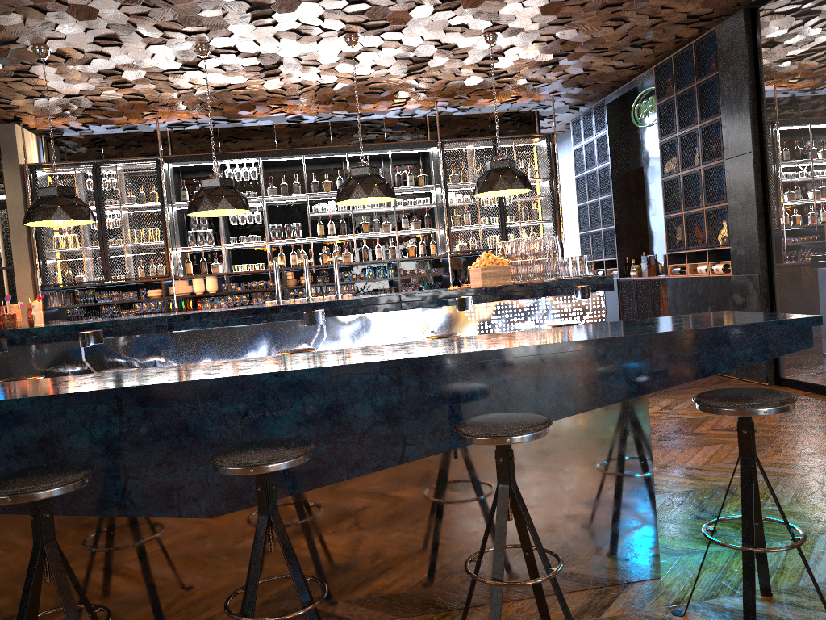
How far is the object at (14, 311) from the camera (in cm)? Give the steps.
Edge pixels: (8, 295), (9, 328)
Actual size ≈ 29.8 cm
Size in pixels = √((9 - 8)² + (328 - 295)²) = 33 px
Focal length ≈ 720 px
Depth = focal length · actual size / size in pixels = 720 · 29.8 / 33 = 650.2 cm
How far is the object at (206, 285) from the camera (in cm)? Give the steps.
Edge pixels: (192, 285), (218, 285)
Actual size ≈ 32.8 cm
Size in pixels = 218 - 192 = 26 px
Depth = focal length · actual size / size in pixels = 720 · 32.8 / 26 = 908.3 cm
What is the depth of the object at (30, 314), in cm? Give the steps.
Edge pixels: (29, 299), (32, 327)
Actual size ≈ 24.7 cm
Size in pixels = √((32 - 29)² + (327 - 299)²) = 28 px
Depth = focal length · actual size / size in pixels = 720 · 24.7 / 28 = 635.1 cm
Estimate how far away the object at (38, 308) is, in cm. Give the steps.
Edge pixels: (37, 294), (40, 326)
Actual size ≈ 28.2 cm
Size in pixels = √((40 - 37)² + (326 - 294)²) = 32 px
Depth = focal length · actual size / size in pixels = 720 · 28.2 / 32 = 634.5 cm
